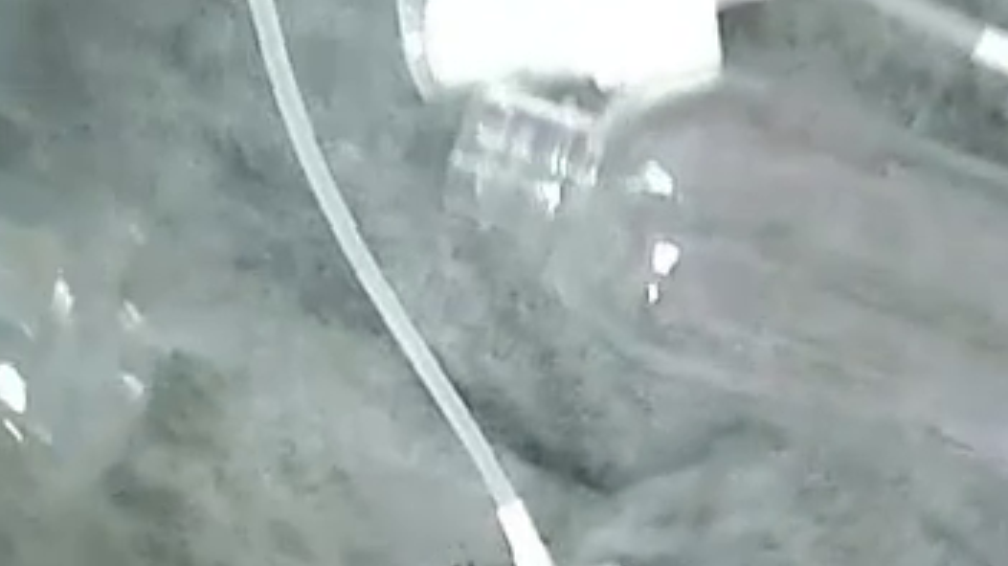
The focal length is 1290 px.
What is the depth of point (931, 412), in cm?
19.4
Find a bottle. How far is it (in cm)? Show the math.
Position in the image: (762, 239)
Edges: (844, 427), (947, 150)
Span in the image = √((947 - 844)² + (427 - 150)²) = 296 px
Real span ≈ 4.3 cm
Depth = focal length × real span / span in the image = 1290 × 4.3 / 296 = 18.7 cm
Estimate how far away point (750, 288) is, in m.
0.191
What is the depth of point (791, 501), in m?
0.198
